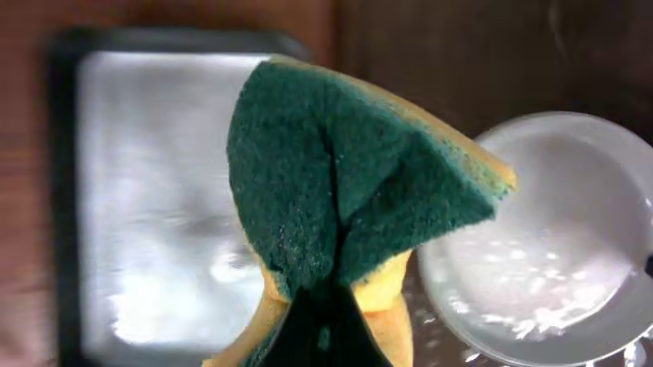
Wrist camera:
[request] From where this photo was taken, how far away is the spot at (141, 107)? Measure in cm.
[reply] Approx. 26.2 centimeters
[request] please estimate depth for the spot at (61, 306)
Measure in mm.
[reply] Approx. 278 millimeters
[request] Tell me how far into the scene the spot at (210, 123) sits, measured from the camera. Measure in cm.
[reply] Approx. 26.1 centimeters
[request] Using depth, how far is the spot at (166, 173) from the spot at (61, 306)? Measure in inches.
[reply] Approx. 5.8 inches
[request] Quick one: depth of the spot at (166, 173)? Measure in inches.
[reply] Approx. 10.5 inches
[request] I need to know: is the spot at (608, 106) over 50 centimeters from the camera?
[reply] No
